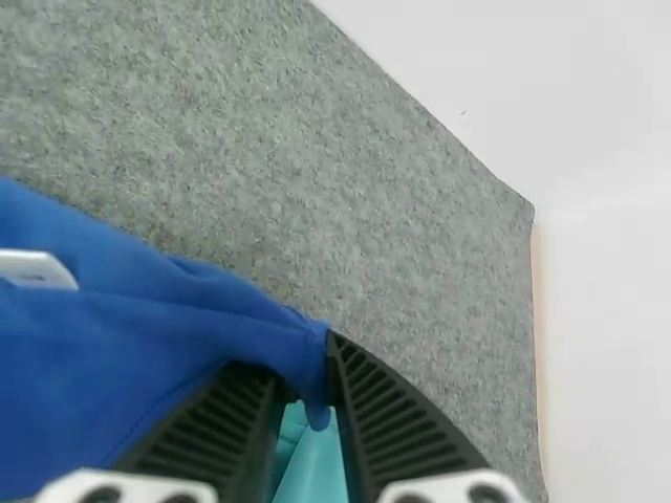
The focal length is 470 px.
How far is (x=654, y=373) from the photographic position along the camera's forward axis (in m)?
0.398

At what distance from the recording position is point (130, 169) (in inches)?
9.13

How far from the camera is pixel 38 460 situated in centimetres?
13.7

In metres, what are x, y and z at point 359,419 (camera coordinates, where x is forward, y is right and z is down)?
(0.096, 0.003, 0.034)

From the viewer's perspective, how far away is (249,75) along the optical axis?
11.74 inches

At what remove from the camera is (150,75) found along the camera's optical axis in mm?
252

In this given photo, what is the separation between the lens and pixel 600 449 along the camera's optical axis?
40.6 centimetres

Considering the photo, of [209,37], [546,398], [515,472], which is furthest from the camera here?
[546,398]

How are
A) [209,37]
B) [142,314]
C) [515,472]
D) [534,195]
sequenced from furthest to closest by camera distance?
[534,195]
[515,472]
[209,37]
[142,314]

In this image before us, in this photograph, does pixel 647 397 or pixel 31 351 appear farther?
pixel 647 397

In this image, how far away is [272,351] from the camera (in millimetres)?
122

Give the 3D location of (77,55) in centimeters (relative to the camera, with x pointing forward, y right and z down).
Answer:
(22.9, -12.9, -9.5)

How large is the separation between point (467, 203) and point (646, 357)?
0.201 metres

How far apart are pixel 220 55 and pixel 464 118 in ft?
0.806

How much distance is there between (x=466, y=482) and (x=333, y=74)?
12.93 inches

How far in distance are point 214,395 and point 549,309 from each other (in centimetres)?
44.6

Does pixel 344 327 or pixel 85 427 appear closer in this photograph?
pixel 85 427

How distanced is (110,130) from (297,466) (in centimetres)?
17.8

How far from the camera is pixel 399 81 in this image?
0.420 meters

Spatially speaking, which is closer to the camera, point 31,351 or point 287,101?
point 31,351

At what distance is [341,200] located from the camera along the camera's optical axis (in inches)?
12.81

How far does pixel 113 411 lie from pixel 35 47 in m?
0.179

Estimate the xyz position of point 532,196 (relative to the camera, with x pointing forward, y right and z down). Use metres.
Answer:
(0.518, 0.205, -0.061)
